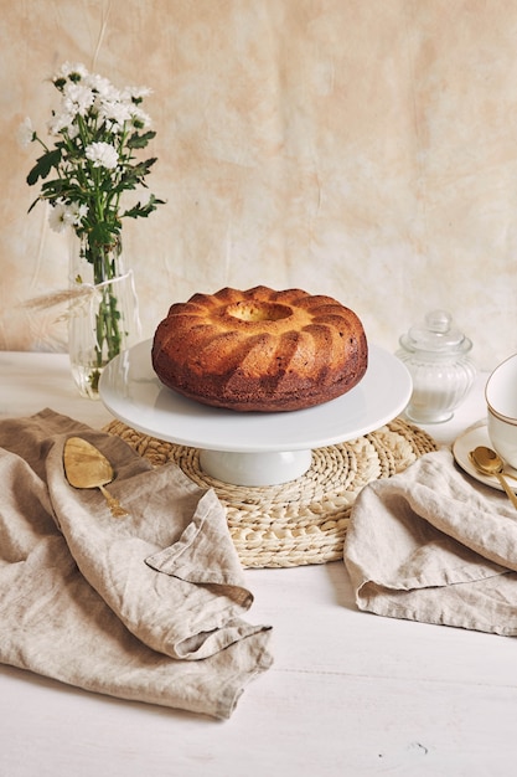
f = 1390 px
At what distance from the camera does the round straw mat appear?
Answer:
Approx. 4.7 ft
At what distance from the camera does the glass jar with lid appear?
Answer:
Approx. 5.3 ft
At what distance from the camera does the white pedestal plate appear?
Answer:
Approx. 4.5 ft
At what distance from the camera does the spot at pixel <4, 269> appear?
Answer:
Approx. 6.0 ft
